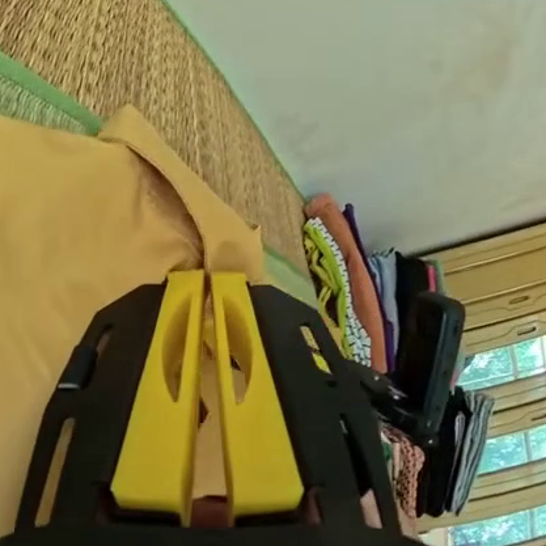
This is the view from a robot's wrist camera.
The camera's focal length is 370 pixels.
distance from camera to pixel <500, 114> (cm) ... 81.5
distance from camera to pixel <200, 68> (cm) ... 49.7
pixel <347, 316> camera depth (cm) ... 89.7
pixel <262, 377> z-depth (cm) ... 8.4
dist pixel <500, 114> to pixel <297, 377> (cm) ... 103.0
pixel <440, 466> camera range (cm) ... 117.9
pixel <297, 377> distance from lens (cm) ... 8.6
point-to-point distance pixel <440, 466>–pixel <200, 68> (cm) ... 140.8
